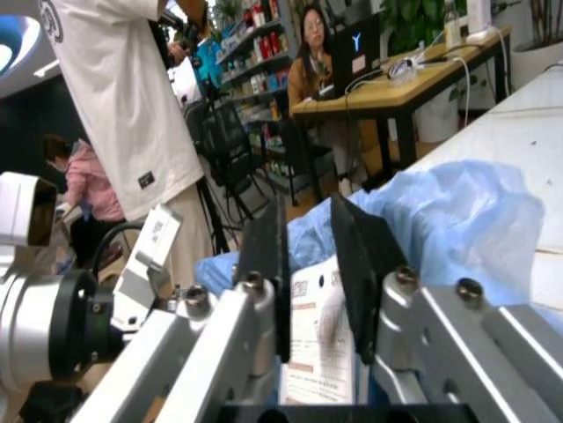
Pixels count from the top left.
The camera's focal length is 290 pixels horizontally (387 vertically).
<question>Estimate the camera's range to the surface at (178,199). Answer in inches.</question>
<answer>I'd say 39.7 in.</answer>
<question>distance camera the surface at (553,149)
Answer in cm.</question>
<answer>45.0 cm.</answer>
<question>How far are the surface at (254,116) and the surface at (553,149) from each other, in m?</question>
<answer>My estimate is 3.041 m.</answer>
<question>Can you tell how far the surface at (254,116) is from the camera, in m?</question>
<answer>Estimated at 3.304 m.</answer>
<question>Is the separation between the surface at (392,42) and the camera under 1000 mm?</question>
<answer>no</answer>
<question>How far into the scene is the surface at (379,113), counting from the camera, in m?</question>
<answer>Depth: 1.269 m.</answer>
